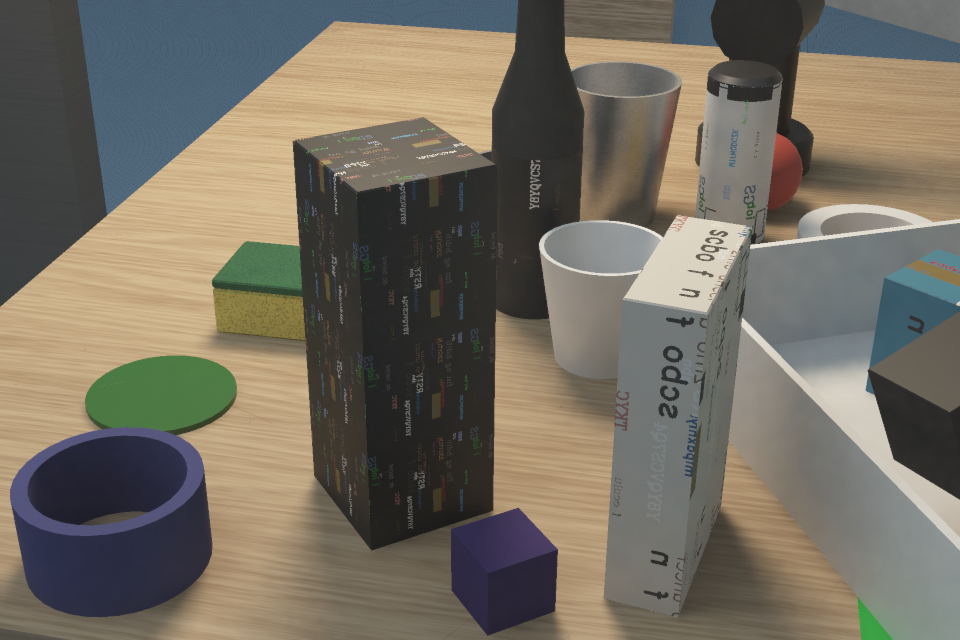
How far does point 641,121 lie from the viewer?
3.187 feet

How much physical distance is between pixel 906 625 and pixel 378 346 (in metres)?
0.274

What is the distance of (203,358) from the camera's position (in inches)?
32.98

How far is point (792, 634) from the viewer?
24.39 inches

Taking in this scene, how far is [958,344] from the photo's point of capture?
622 mm

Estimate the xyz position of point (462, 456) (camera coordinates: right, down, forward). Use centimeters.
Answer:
(-0.9, 7.0, 67.5)

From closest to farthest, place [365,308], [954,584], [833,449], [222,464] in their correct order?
1. [954,584]
2. [365,308]
3. [833,449]
4. [222,464]

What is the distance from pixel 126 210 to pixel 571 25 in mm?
2611

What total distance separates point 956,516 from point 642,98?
1.304 feet

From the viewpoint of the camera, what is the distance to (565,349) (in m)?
0.825

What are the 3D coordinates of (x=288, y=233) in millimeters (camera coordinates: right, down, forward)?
(-148, -67, 1018)

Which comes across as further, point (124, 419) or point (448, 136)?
point (124, 419)

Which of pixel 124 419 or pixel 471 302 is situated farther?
pixel 124 419

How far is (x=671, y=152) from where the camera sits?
1176 mm

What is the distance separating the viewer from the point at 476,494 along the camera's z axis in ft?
2.269

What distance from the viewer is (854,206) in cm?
101.0

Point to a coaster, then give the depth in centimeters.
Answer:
(162, 394), 79.9 centimeters

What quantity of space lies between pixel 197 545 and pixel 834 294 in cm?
44.1
